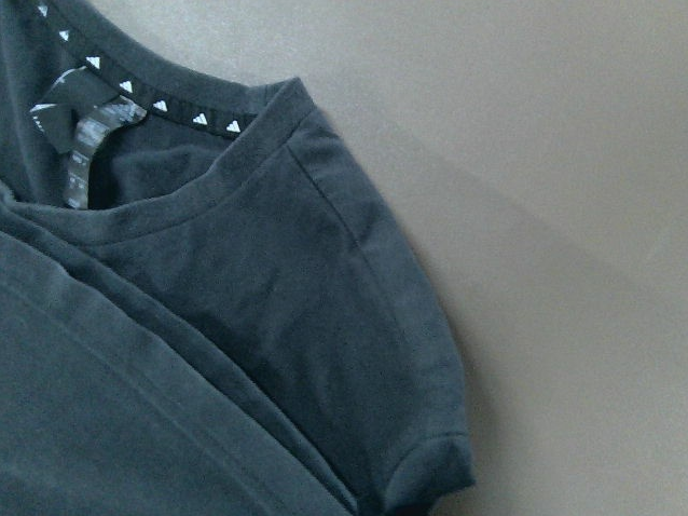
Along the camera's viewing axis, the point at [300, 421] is 0.20 meters out.
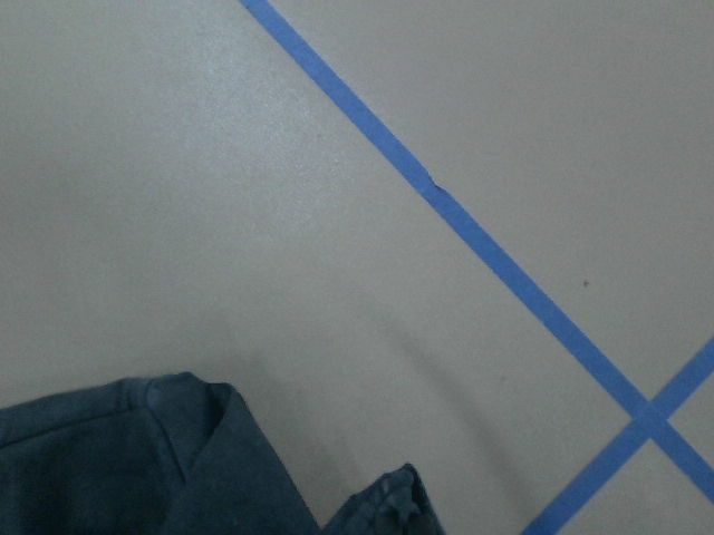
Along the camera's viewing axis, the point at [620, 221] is 0.23 meters out.
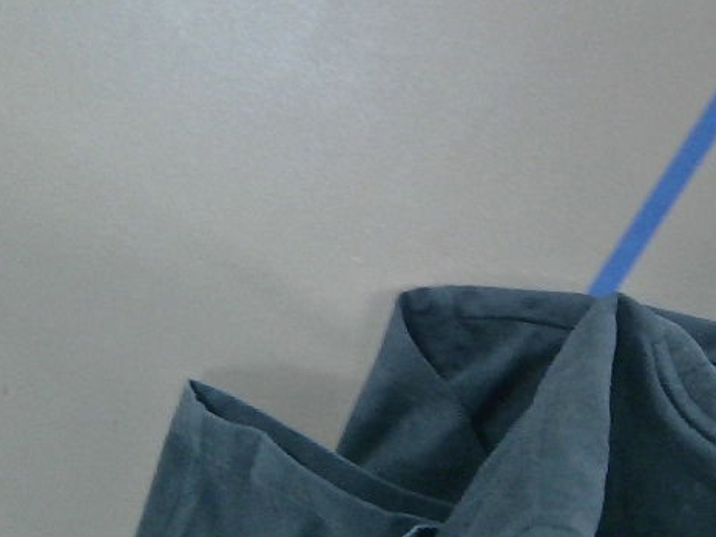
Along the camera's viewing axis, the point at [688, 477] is 0.23 meters out.
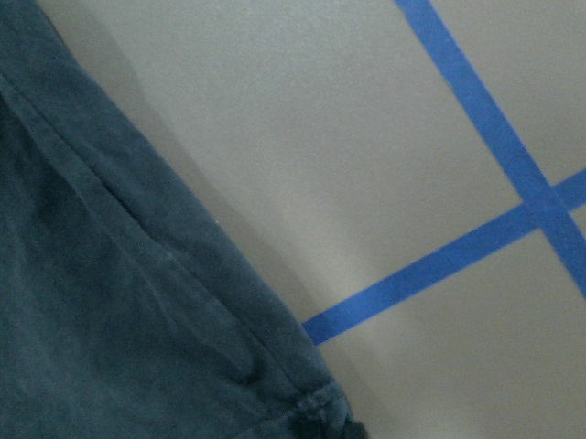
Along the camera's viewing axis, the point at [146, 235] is 0.16 meters out.
